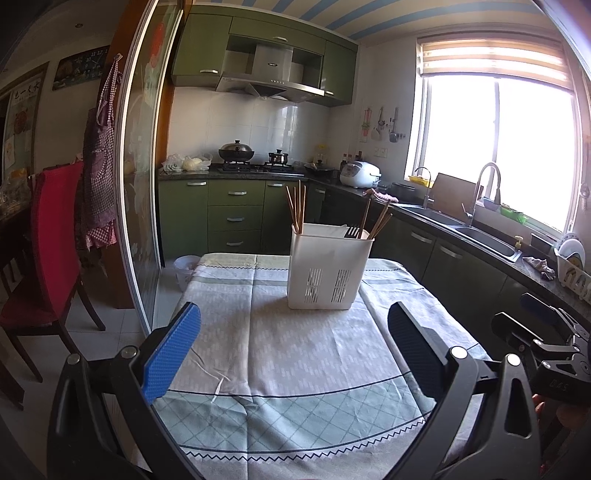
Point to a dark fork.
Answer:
(353, 232)

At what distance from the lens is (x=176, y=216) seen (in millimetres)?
1606

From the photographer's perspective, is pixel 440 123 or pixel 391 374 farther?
pixel 440 123

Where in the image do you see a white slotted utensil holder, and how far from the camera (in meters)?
(327, 270), 0.397 meters

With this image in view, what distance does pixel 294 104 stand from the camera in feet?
7.029

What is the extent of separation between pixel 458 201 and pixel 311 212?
120.5 centimetres

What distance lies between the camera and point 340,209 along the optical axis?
158.6 centimetres

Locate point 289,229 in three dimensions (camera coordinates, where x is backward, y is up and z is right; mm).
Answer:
(-2084, 117, -36)

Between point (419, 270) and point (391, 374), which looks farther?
point (419, 270)

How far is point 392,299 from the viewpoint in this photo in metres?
0.490

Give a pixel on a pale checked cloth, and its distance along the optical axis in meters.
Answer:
(296,351), 0.331 meters

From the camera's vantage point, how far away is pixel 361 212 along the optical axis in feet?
4.534

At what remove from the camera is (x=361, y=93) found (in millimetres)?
1887

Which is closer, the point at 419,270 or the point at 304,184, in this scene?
the point at 419,270

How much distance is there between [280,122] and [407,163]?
1.348 metres

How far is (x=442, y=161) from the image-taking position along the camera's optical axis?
4.613 feet

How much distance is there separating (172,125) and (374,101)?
1.944 m

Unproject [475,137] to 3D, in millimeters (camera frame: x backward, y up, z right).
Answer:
(-1105, 744, 1301)

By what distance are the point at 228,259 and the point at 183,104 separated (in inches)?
77.26

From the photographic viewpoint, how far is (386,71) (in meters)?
1.570
